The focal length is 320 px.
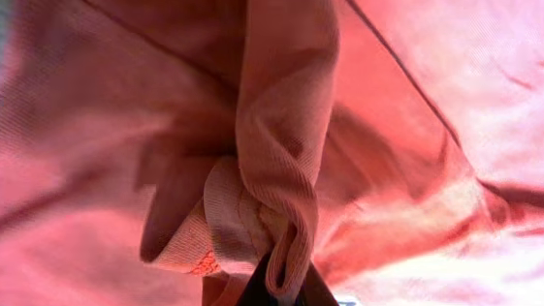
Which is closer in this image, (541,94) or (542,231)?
(541,94)

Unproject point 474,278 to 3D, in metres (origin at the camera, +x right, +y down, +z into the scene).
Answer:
(0.164, 0.102, 0.245)

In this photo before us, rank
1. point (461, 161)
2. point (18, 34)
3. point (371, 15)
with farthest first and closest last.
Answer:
point (461, 161)
point (371, 15)
point (18, 34)

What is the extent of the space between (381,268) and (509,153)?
107mm

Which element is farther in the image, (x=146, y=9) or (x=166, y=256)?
(x=166, y=256)

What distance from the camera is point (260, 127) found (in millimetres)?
103

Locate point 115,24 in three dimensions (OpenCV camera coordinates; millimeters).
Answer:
(-44, -37, 91)

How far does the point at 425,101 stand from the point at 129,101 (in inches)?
4.92

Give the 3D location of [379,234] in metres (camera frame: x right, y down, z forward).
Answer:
(0.060, 0.046, 0.173)

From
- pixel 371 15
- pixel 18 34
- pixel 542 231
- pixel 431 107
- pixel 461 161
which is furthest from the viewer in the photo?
pixel 542 231

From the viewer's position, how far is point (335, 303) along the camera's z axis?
6.3cm

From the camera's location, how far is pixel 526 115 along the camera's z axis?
176mm

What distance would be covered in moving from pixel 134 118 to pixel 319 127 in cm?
6.3

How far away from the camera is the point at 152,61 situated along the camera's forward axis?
0.098 m

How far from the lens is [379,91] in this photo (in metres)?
0.133

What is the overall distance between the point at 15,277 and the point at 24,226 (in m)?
0.023

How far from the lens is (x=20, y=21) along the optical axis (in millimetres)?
85

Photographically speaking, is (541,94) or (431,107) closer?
(431,107)

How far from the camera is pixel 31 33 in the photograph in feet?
0.284

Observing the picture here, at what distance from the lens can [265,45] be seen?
10.2 cm

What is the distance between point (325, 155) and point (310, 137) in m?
0.026

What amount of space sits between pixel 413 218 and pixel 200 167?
4.99 inches

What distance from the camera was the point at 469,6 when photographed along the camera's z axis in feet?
0.424
